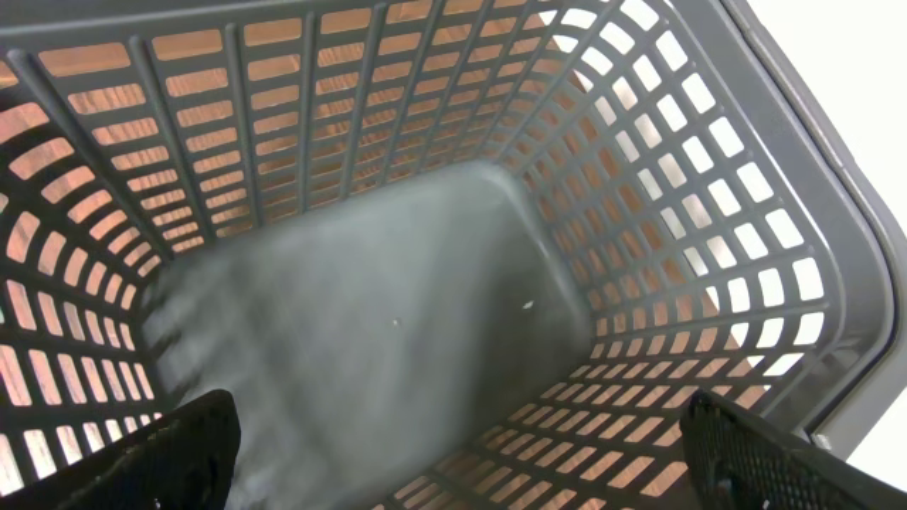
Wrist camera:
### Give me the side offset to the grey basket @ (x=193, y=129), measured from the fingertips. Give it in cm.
left: 14.4 centimetres

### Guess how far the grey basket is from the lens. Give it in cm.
approximately 25.1 centimetres

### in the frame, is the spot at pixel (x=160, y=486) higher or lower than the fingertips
lower

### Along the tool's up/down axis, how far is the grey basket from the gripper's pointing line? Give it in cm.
up: 2.4 centimetres

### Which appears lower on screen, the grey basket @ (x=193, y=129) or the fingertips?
the fingertips

